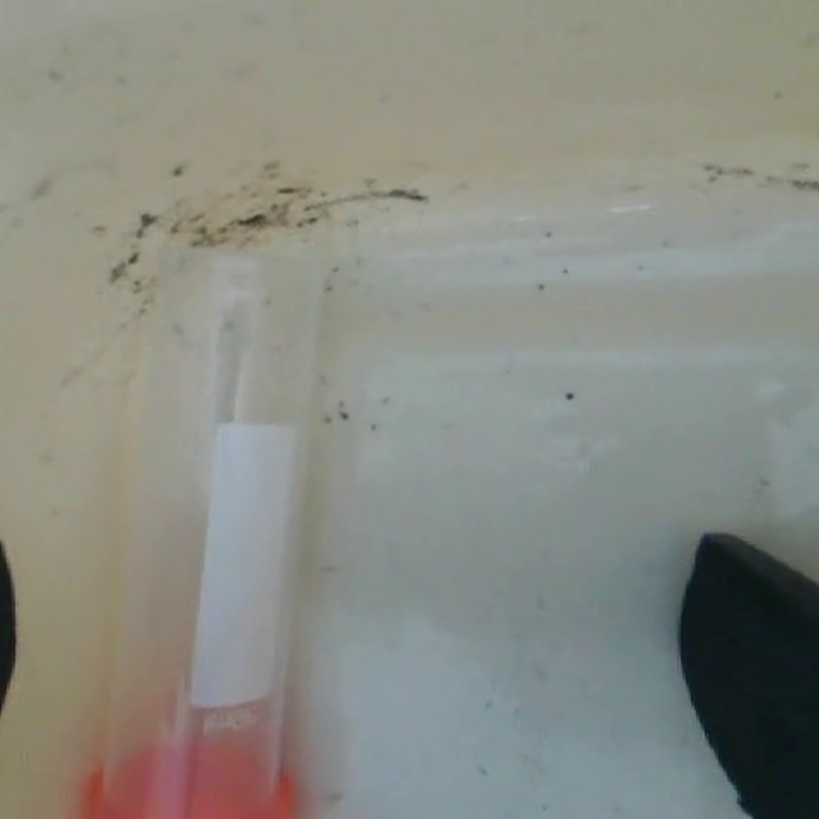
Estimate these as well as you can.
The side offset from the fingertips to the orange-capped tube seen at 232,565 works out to 18 mm left.
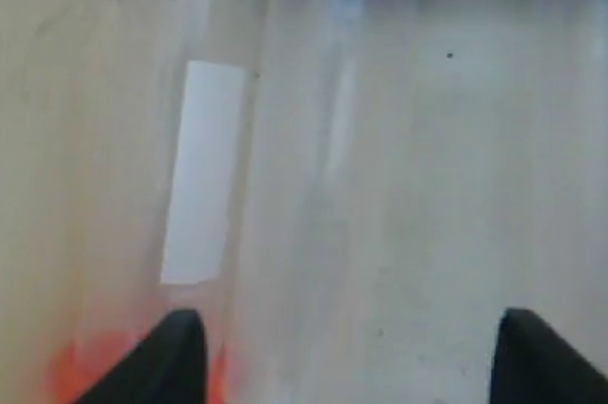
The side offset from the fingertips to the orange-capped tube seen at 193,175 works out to 32 mm left.
